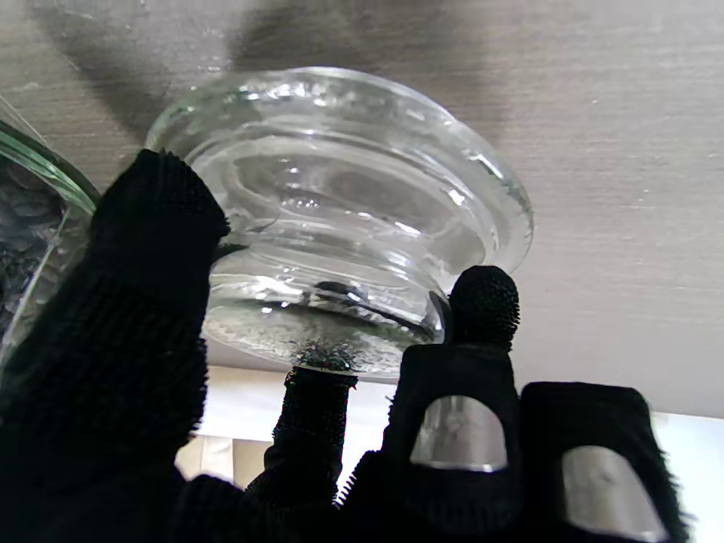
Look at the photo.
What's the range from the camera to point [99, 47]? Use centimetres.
~10.4 centimetres.

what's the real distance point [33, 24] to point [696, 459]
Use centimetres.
~49.3 centimetres.

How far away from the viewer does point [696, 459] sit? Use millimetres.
~342 millimetres.

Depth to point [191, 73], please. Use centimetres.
~10.7 centimetres.

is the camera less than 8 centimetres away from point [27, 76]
No.

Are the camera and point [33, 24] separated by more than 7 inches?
No.

